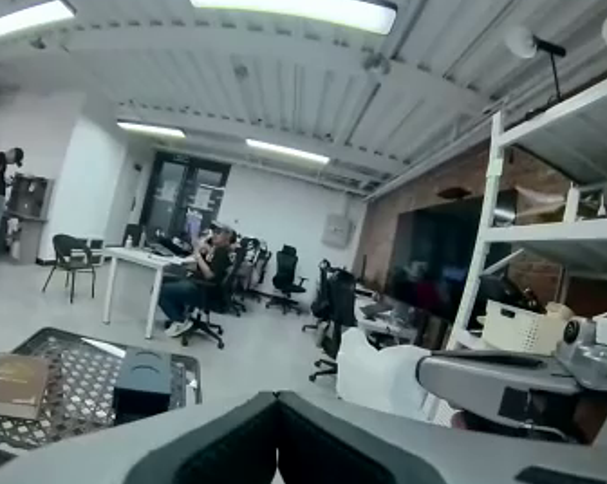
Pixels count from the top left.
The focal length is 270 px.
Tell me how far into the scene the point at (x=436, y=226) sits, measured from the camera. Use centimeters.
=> approx. 192.2 cm
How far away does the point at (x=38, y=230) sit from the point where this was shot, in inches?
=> approx. 114.4 in
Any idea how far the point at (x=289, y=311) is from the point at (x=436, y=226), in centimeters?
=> approx. 333.9 cm
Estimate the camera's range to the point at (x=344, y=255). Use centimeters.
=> approx. 480.8 cm
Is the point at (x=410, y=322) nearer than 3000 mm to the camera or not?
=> yes
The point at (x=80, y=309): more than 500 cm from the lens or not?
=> no
